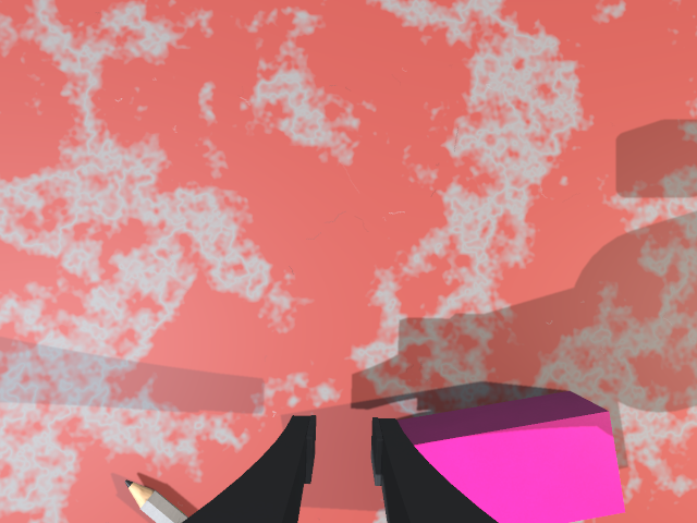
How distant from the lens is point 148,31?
6.68 inches

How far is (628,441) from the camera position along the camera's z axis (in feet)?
0.572

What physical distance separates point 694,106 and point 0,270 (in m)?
0.304

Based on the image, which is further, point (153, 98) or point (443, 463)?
point (153, 98)

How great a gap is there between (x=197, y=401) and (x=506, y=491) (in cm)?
12.5

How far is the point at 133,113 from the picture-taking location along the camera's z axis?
16.9cm

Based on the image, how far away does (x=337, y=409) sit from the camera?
170mm

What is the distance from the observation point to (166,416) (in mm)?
168

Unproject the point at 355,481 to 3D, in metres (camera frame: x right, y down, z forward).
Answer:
(0.003, 0.092, 0.170)

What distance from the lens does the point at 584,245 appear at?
0.574 feet

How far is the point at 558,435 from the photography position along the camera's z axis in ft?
0.486

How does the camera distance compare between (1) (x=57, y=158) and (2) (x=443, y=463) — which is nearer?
(2) (x=443, y=463)

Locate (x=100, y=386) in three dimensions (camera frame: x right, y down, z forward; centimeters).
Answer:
(-10.2, 5.2, 16.7)

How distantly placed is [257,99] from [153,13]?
0.185ft

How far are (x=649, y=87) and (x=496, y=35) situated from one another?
0.071 m

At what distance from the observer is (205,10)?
0.171 m
